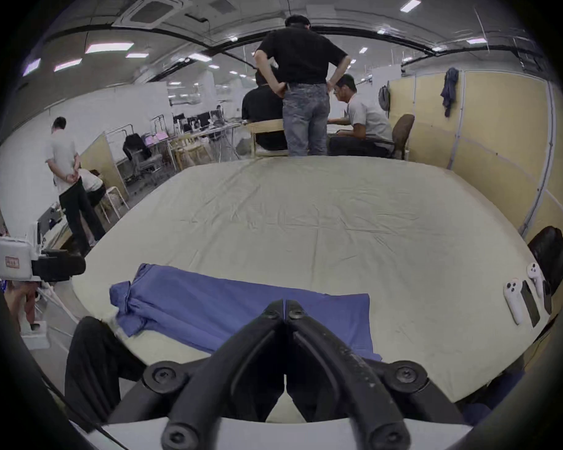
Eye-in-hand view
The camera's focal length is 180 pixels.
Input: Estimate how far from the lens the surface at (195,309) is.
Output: Looks like 29.9 centimeters.
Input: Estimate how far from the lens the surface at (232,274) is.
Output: Looks like 37.3 centimeters.
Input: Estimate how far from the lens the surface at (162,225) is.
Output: Looks like 57.3 centimeters.
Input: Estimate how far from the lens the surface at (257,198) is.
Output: Looks like 63.9 centimeters.
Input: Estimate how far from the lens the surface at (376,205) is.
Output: Looks like 52.2 centimeters.
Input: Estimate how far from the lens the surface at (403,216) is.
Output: Looks like 46.0 centimeters.
